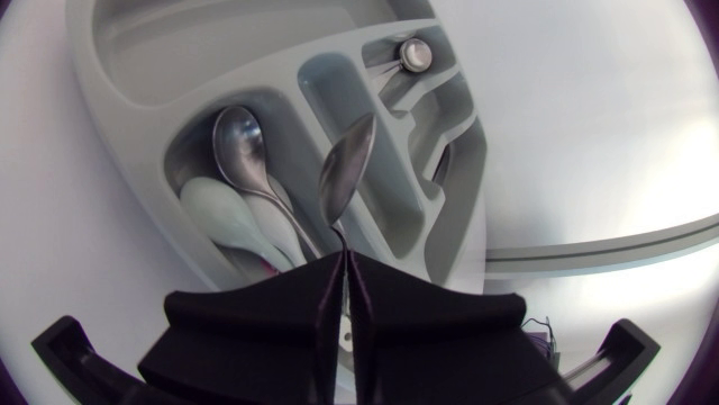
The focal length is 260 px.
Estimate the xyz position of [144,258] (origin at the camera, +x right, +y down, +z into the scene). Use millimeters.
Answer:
(-87, 29, 79)

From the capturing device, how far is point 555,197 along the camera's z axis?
1.788ft

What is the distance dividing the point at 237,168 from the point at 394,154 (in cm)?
9.0

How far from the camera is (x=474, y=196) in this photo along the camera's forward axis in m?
0.26

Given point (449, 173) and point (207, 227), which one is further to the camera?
point (449, 173)

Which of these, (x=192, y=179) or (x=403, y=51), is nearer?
(x=192, y=179)

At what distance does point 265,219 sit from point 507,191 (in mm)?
708

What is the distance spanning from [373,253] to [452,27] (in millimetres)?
537

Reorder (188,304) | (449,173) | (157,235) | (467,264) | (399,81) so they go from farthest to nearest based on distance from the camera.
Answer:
(467,264) → (449,173) → (399,81) → (157,235) → (188,304)

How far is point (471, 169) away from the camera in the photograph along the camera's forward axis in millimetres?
304

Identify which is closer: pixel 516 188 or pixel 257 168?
pixel 257 168

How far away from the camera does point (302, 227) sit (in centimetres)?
13.1

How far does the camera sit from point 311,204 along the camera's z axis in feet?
0.42

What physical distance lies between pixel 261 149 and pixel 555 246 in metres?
0.60

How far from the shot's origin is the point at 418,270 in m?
0.16

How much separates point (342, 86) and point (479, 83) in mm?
505

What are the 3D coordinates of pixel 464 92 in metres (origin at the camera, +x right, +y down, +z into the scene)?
(0.155, -0.131, 0.303)

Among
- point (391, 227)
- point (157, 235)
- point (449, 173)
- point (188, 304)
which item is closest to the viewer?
point (188, 304)

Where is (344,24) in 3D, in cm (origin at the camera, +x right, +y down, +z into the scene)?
(-0.5, -15.0, 19.8)

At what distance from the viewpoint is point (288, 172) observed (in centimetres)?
11.9

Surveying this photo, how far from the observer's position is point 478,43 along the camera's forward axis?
43.7cm

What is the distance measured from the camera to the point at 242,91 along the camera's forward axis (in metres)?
0.09

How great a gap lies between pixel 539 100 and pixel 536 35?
153mm
